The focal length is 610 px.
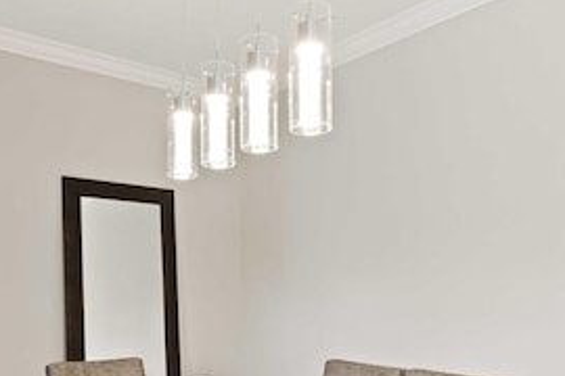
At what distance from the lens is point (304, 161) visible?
414 cm

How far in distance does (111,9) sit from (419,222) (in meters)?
1.98

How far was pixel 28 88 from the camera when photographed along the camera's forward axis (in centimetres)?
358

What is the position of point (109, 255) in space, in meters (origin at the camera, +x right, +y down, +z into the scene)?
(-1.10, 0.43, 3.73)

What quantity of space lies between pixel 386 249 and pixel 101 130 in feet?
6.27

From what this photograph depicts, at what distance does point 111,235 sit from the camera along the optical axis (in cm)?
376

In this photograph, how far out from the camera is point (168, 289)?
3953 mm

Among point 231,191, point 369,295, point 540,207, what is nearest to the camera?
point 540,207

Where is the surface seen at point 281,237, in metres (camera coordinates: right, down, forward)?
(-0.02, 0.36, 4.22)

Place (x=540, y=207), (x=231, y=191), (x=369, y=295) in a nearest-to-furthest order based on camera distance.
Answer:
(x=540, y=207)
(x=369, y=295)
(x=231, y=191)

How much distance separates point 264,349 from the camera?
4.21 metres

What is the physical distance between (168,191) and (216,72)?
2133 millimetres

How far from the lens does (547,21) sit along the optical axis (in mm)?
3025

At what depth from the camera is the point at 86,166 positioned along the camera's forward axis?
376cm

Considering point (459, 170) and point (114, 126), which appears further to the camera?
point (114, 126)

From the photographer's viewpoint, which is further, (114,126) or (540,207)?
(114,126)

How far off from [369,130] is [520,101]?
0.90 meters

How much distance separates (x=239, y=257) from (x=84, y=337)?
1.37 meters

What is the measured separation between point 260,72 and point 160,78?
243cm

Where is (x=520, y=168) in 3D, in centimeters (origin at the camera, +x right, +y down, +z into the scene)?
(108, -6, 301)

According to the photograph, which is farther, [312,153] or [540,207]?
[312,153]

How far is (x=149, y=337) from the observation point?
380 cm

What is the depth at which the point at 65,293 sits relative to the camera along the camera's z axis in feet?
11.4
